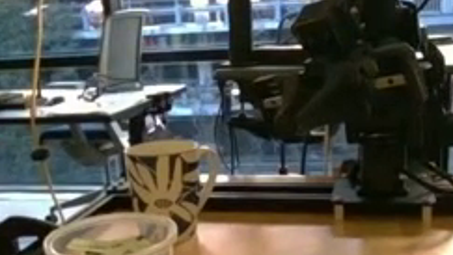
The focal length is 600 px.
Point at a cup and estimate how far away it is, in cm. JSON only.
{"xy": [168, 194], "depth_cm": 67.7}
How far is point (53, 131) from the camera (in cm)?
259.2
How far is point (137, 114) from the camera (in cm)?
218.6
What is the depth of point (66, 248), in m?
0.494
